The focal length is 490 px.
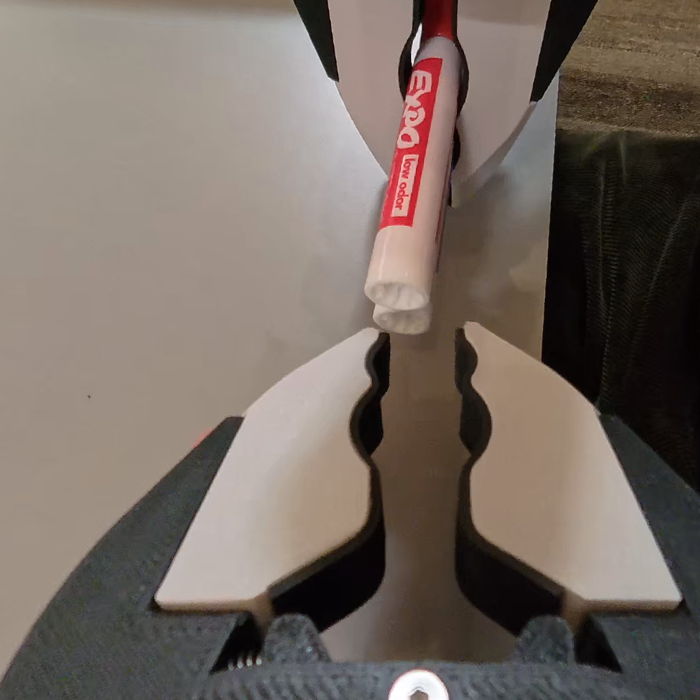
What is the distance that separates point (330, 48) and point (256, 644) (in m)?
0.167

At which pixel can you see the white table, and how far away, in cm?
(62, 192), 24.4 cm

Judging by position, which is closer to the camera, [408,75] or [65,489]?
[408,75]

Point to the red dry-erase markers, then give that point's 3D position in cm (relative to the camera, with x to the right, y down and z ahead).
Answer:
(415, 186), at (2.0, -4.6, 14.2)

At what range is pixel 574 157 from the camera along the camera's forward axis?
0.292m

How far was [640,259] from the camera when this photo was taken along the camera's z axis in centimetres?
26.4

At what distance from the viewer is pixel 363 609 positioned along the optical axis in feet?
0.532

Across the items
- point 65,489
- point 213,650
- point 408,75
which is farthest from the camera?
point 65,489

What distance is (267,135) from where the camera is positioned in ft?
0.806

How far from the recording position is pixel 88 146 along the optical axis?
0.253 meters

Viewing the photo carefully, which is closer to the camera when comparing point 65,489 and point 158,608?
point 158,608

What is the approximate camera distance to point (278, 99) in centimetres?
25.4

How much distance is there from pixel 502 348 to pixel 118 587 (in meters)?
0.084

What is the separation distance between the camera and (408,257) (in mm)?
134

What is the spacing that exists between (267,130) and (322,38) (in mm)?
89

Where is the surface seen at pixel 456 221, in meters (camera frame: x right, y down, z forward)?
(0.049, -0.057, 0.216)

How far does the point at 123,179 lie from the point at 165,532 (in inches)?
8.21

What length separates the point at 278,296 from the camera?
8.34 inches

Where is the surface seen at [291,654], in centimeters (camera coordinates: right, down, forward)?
(-0.6, 3.5, 5.8)
